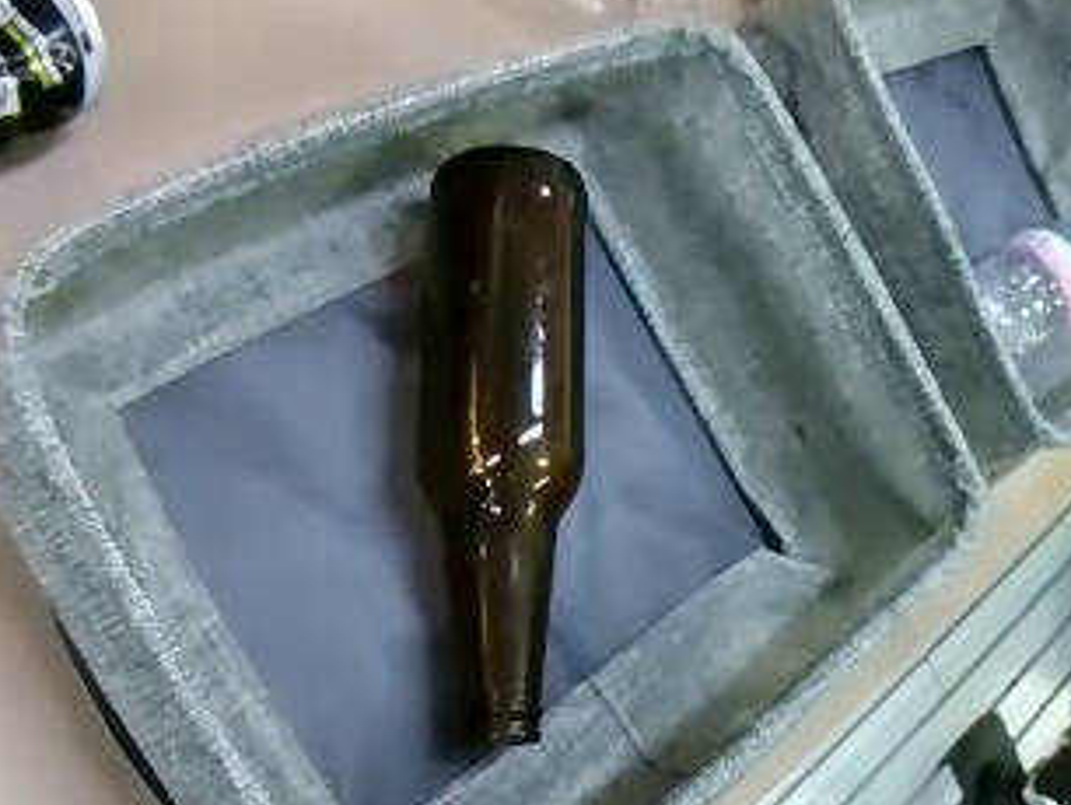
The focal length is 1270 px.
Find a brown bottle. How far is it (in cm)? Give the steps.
Pixel: (502, 288)
Edges: (492, 743), (505, 149)
Span in the image = √((505 - 492)² + (743 - 149)²) = 594 px
Real span ≈ 19.6 cm
Depth = focal length × real span / span in the image = 1270 × 19.6 / 594 = 41.9 cm
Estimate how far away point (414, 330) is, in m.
0.422
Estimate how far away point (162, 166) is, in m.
0.381
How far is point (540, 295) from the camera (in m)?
0.403
